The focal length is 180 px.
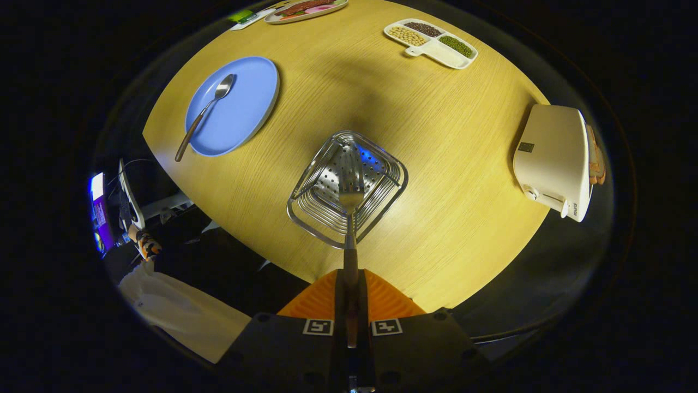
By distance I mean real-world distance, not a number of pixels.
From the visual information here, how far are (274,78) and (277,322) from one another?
314mm

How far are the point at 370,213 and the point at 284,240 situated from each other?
0.15 metres

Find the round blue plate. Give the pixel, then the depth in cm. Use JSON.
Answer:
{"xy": [245, 114], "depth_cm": 20.4}

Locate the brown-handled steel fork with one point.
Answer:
(350, 219)

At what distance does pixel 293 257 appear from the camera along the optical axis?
11.30 inches

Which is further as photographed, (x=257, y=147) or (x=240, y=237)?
(x=240, y=237)

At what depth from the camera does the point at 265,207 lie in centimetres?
25.7

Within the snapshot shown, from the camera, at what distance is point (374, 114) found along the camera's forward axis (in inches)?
8.17

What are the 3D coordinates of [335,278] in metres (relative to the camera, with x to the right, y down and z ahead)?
(-0.014, 0.064, 0.122)

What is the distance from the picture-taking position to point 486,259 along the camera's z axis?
0.887 feet

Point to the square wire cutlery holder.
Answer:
[328,173]

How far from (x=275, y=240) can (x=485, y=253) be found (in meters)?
0.39

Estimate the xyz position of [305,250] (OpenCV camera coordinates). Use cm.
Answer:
(-7.9, 8.9, 27.9)

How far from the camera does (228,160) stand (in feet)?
0.76

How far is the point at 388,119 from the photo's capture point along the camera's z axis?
20.9cm

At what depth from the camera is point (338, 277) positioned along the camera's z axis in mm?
123

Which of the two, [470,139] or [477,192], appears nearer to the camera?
[470,139]

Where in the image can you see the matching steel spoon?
[205,112]

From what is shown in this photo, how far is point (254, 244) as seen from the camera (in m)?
0.29

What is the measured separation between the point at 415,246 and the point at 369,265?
8.0 centimetres
